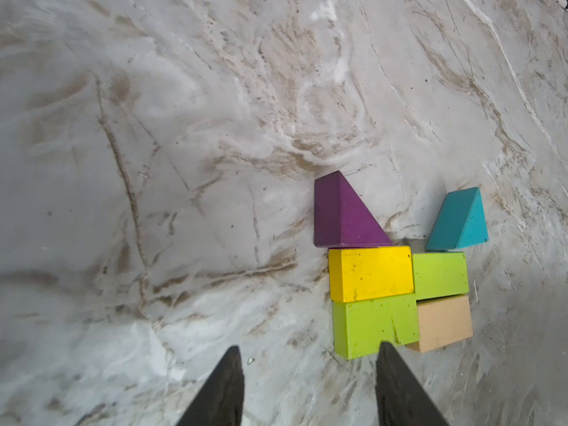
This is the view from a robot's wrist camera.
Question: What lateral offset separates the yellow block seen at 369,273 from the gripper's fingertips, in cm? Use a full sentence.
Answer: Relative to the jaws, the side-to-side position of the yellow block seen at 369,273 is 3.8 centimeters to the right.

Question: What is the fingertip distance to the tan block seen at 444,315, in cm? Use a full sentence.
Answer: The straight-line distance between the gripper tips and the tan block seen at 444,315 is 16.3 centimeters.

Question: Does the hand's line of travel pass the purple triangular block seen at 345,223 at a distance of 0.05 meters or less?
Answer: Yes

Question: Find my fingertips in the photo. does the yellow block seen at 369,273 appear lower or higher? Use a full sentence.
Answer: The yellow block seen at 369,273 is higher in the photo.

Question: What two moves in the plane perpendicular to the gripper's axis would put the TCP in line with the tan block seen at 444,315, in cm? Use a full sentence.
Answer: The in-plane displacement from the gripper axis to the tan block seen at 444,315 amounts to 9.8 centimeters to the right and 8.9 centimeters down.

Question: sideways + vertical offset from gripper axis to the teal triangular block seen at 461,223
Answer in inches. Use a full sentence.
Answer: To line the gripper up with the teal triangular block seen at 461,223 in its own frame, it should move 4.6 inches to the right and 1.5 inches down.

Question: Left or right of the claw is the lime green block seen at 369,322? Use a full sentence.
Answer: The lateral correction needed for the lime green block seen at 369,322 is to the right.

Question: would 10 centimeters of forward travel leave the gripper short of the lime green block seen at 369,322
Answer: No

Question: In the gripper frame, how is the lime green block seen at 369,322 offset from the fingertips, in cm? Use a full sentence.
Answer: In the end effector's own frame, reaching the lime green block seen at 369,322 takes a move of 3.7 centimeters to the right, 6.5 centimeters down and 6.9 centimeters forward.

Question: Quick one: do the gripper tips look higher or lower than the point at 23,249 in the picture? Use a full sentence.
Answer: The gripper tips are lower in the picture.

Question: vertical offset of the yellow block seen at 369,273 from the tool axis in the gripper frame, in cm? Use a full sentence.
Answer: For the arm to point straight at the yellow block seen at 369,273, its up/down shift in the gripper's own frame is 4.4 centimeters down.

